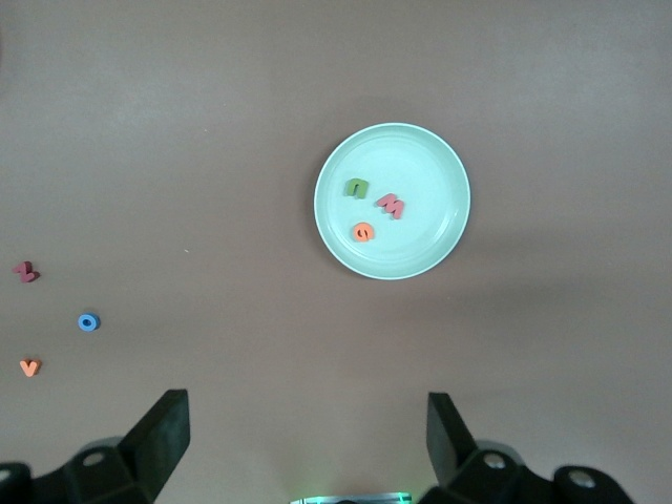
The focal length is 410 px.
<question>Quick one: depth of the blue plate at <395, 179>?
Options: 57in | 21in | 34in | 94in</question>
<answer>21in</answer>
<question>Do you need to move left to be aligned with the blue plate at <395, 179>?
Options: Yes | No</question>
<answer>No</answer>
